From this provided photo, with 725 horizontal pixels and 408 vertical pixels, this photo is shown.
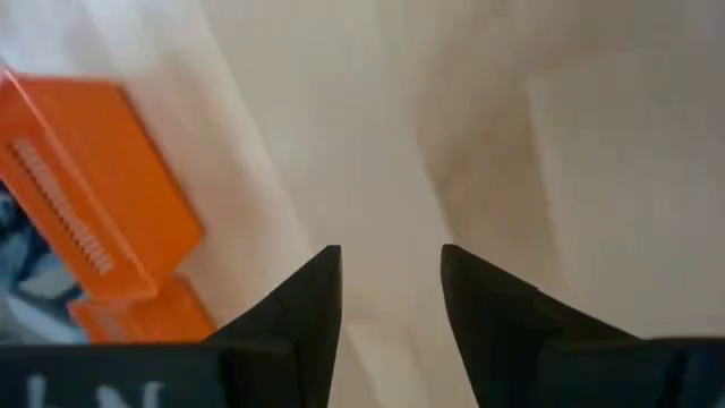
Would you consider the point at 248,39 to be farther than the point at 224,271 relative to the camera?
No

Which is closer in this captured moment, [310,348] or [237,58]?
[310,348]

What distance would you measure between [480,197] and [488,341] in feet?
0.325

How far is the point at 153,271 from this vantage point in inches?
9.46

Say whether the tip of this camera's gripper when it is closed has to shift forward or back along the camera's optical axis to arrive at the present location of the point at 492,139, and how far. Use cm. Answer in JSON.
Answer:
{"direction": "forward", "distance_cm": 4.4}

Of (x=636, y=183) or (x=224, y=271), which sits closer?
(x=636, y=183)

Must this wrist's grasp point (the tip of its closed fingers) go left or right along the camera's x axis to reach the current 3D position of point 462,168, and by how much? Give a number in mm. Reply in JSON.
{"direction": "right", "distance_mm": 35}

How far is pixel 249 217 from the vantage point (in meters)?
0.247

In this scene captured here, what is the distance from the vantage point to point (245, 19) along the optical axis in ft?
0.615

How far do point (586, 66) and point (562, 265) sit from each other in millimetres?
83

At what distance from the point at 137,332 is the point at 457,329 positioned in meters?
0.281

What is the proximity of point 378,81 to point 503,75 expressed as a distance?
0.176 ft

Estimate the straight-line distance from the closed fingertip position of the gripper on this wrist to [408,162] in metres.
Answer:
0.078

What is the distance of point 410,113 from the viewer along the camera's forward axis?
16.6 cm

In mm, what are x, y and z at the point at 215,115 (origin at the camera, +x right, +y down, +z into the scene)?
(-90, -55, 225)

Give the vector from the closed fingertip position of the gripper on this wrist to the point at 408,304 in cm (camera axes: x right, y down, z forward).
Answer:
(1.6, 3.8, 10.2)

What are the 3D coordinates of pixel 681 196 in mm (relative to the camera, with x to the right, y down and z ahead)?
(114, -3, 130)

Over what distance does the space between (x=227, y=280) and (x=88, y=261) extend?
0.374ft

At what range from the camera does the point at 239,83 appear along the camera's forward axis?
20.6cm

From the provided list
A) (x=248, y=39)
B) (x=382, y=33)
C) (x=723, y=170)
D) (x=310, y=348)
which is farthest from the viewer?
(x=248, y=39)

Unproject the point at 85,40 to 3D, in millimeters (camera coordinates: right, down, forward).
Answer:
(-195, -116, 256)

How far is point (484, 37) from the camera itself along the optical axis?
14.0 centimetres

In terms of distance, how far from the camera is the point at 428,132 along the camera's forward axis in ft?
0.542

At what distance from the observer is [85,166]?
0.724ft

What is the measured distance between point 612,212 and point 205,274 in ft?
0.931

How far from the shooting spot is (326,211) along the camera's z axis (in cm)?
21.3

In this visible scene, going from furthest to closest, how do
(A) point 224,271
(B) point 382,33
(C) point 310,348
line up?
(A) point 224,271, (B) point 382,33, (C) point 310,348
